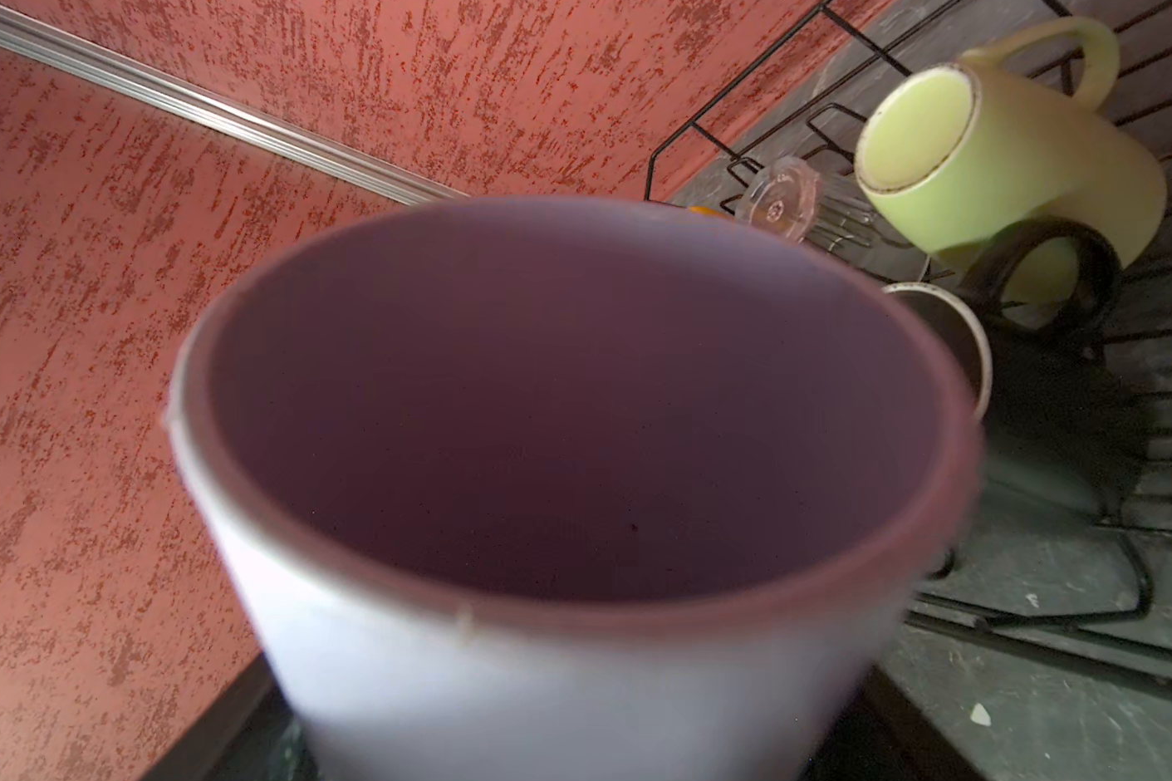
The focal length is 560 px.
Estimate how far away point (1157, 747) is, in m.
0.22
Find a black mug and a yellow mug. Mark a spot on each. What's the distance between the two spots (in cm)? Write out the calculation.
Black mug: pixel (1066, 422), depth ≈ 20.7 cm
Yellow mug: pixel (983, 149), depth ≈ 22.1 cm
Offset in the image plane ≈ 10.0 cm
Depth offset = 22.1 - 20.7 = 1.4 cm
Straight-line distance = √(offset in the image plane² + depth offset²) = √(10.0² + 1.4²) = 10.1 cm
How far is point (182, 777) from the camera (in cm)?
6.0
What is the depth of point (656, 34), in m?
0.56
